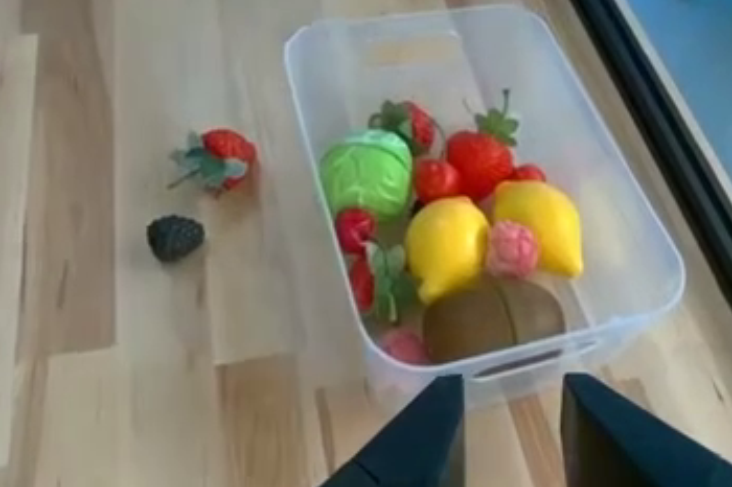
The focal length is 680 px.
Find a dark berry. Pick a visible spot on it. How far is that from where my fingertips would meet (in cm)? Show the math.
Where the fingertips would meet: pixel (522, 404), depth ≈ 10.9 cm
Dark berry: pixel (178, 235), depth ≈ 33.7 cm
Ahead = object depth - fingertip depth = 33.7 - 10.9 = 22.8 cm
Right of the fingertips ≈ -14.9 cm
Down from the fingertips ≈ -4.5 cm
Total distance = sqrt(ahead^2 + right^2 + down^2) = sqrt(22.8^2 + (-14.9)^2 + (-4.5)^2) = 27.6 cm
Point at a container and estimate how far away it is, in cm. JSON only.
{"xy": [477, 201], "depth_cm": 36.3}
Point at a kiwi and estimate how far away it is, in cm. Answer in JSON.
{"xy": [488, 318], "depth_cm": 30.5}
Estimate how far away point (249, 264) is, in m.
0.35
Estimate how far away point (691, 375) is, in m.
0.35
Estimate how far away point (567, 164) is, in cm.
36.7
